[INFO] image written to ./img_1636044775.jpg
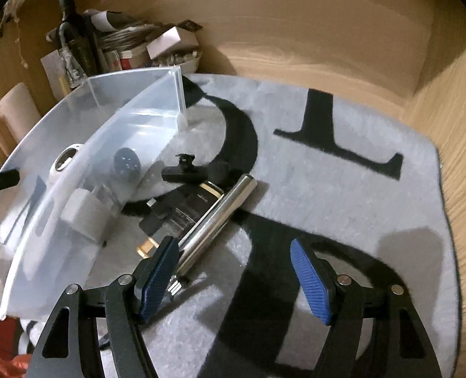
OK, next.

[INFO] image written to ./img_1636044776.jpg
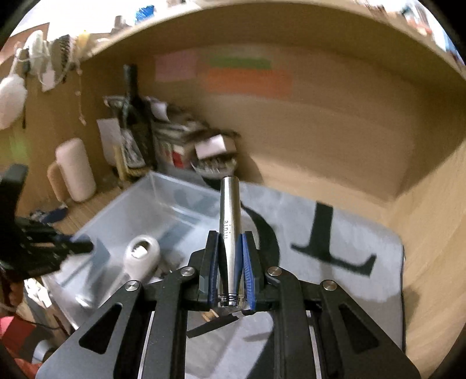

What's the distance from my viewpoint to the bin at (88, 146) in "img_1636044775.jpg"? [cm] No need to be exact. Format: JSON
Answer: {"answer_cm": 10}
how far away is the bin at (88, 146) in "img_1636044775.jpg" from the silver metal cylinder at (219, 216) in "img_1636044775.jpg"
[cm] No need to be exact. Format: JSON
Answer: {"answer_cm": 10}
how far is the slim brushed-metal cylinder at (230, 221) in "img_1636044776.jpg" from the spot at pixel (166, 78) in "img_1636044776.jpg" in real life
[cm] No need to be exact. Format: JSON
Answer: {"answer_cm": 49}
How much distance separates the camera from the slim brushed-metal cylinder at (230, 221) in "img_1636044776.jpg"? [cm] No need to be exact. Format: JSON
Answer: {"answer_cm": 12}
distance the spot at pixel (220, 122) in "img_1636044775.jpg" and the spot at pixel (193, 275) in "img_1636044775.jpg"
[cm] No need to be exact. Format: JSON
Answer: {"answer_cm": 17}
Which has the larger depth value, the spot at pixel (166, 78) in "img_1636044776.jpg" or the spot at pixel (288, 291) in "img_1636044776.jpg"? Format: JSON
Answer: {"answer": "spot at pixel (166, 78) in \"img_1636044776.jpg\""}
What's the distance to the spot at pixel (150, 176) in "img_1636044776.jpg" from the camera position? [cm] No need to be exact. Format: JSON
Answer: {"answer_cm": 30}
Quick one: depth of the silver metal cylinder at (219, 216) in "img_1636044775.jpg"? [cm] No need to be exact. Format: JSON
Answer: {"answer_cm": 14}
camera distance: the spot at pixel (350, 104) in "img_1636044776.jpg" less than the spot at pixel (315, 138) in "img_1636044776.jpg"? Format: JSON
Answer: {"answer": true}
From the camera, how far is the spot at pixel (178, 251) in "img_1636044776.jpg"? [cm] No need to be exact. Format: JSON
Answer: {"answer_cm": 26}
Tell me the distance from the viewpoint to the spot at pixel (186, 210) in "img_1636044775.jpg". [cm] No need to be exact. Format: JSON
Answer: {"answer_cm": 15}
